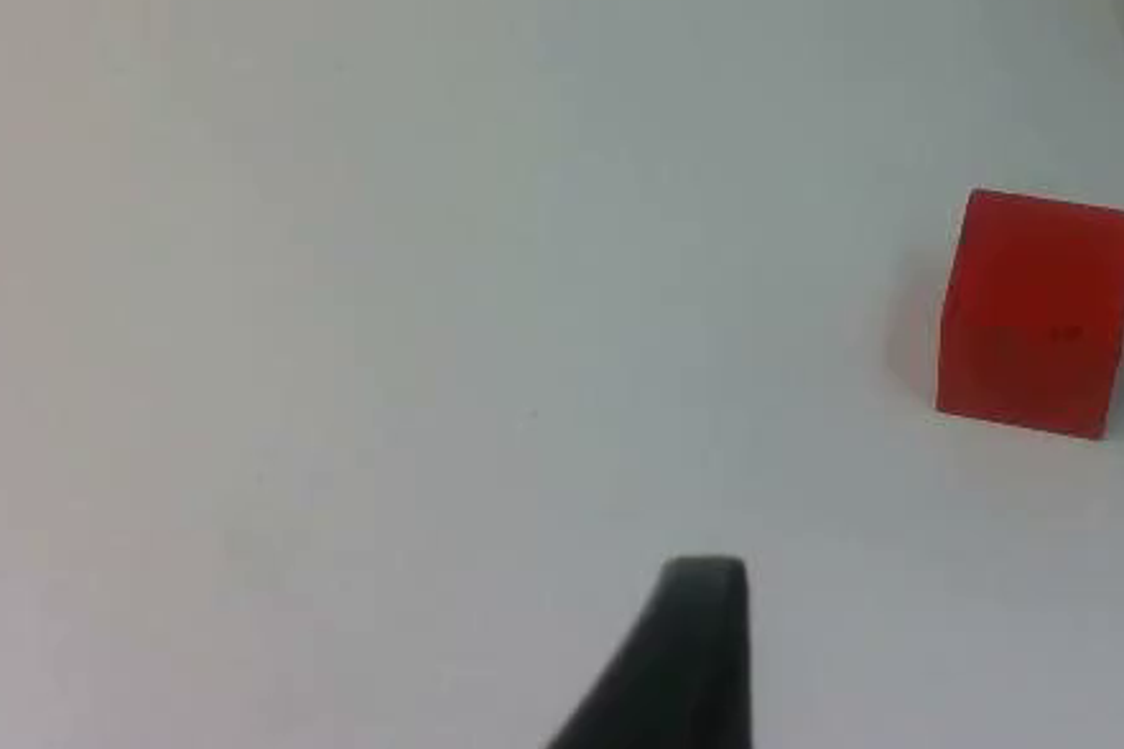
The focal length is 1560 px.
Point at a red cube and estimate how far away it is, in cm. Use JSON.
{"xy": [1038, 309], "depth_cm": 42.4}
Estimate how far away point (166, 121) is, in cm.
55.2
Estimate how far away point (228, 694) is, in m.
0.415
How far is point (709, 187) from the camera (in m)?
0.521
